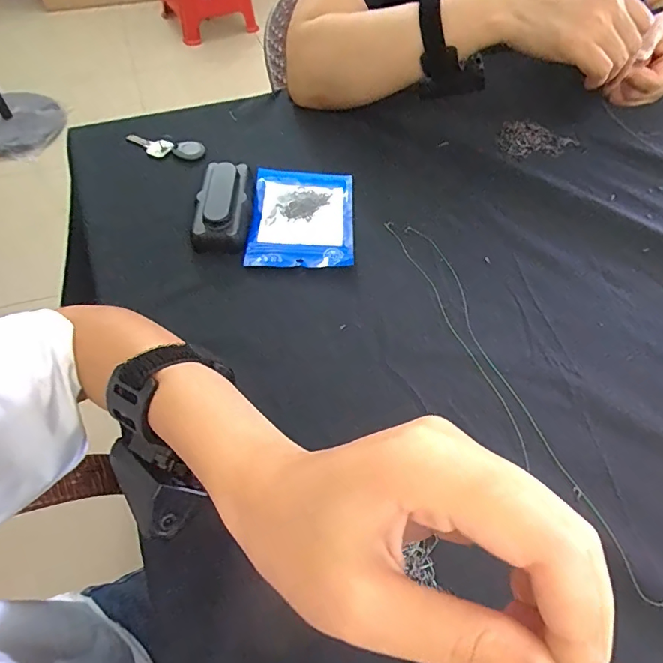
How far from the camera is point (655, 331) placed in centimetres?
39.7

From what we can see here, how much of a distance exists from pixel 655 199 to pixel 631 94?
0.112m

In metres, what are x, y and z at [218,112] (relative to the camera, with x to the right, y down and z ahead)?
(-0.141, -0.275, 0.573)

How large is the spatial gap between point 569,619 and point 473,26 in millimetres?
483

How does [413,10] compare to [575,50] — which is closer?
[575,50]

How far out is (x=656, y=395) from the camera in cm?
35.8

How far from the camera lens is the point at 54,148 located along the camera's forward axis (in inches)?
68.27

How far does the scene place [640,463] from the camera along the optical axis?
0.331m

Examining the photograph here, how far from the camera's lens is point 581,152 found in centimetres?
53.7

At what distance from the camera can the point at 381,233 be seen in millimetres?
447

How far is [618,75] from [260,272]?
378 mm

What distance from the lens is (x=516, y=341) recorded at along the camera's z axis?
14.98 inches

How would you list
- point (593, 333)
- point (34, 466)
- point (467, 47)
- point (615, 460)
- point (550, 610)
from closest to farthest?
point (550, 610), point (34, 466), point (615, 460), point (593, 333), point (467, 47)

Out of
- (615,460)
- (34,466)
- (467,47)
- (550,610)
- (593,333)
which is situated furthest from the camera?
(467,47)

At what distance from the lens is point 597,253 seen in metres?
0.444

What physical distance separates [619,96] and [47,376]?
58.0 centimetres

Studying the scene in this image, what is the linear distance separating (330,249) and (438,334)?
0.412ft

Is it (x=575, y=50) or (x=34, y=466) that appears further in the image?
(x=575, y=50)

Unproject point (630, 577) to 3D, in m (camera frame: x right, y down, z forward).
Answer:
(0.185, 0.153, 0.284)

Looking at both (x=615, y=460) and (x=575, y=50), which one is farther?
(x=575, y=50)

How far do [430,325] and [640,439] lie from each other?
175 mm

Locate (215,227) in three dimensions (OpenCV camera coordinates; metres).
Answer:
(-0.105, -0.094, 0.414)

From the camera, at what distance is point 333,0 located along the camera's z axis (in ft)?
1.797
